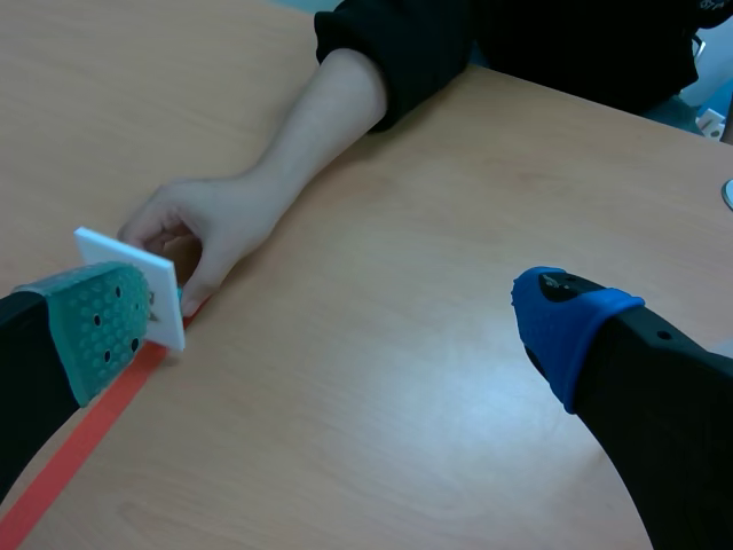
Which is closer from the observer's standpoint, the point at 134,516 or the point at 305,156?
the point at 134,516

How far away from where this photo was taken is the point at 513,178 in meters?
0.50

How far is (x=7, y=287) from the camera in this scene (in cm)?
36.8

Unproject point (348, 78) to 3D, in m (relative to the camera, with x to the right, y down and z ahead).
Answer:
(-0.023, -0.180, 0.414)

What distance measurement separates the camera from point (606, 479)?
1.077 ft

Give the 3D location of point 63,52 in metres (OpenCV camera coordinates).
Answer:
(-0.385, -0.274, 0.548)

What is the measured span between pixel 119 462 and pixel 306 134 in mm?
290

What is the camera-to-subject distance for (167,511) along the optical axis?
0.957 ft

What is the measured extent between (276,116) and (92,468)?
1.277 feet

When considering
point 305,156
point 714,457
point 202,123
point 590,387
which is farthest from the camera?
point 202,123

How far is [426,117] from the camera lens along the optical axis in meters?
0.54

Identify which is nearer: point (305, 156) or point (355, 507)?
point (355, 507)

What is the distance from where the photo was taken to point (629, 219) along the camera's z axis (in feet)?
1.57

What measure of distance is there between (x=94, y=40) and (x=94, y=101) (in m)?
0.13

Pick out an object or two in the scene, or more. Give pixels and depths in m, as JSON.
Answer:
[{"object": "card", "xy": [164, 300], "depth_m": 0.302}]

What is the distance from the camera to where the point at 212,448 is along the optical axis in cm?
31.6

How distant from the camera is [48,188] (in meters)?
0.43

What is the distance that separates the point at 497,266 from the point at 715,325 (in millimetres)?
209
